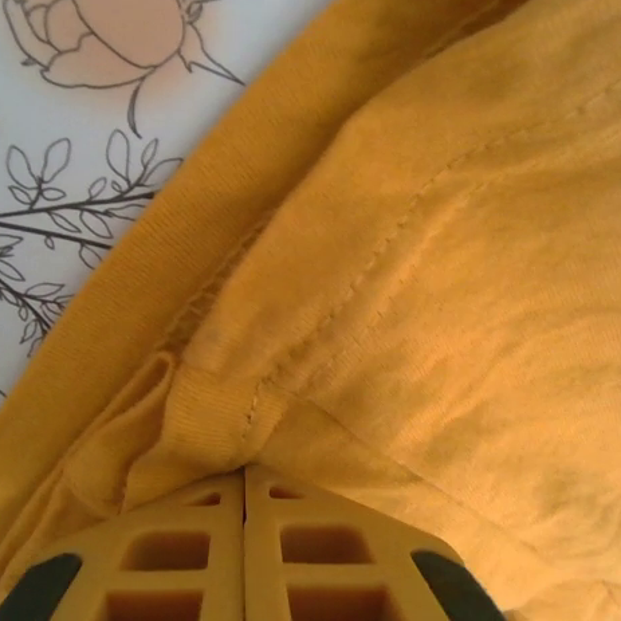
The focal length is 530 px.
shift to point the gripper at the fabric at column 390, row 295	Right: 0.021 m, up: 0.039 m.
